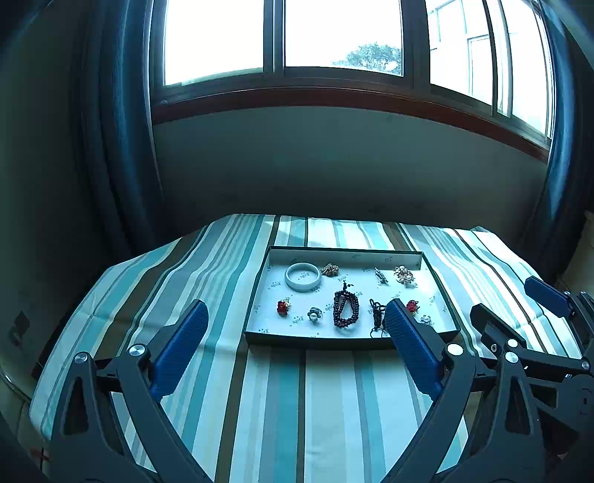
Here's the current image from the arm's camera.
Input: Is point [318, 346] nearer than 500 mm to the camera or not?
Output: Yes.
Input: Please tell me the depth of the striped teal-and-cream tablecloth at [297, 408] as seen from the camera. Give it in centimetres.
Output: About 22.7 cm.
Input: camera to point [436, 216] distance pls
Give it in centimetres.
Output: About 89.1 cm.
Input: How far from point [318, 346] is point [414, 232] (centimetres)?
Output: About 48.1 cm.
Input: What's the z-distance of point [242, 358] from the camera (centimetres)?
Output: About 28.9 cm.
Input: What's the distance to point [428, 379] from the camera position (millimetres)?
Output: About 64 mm.
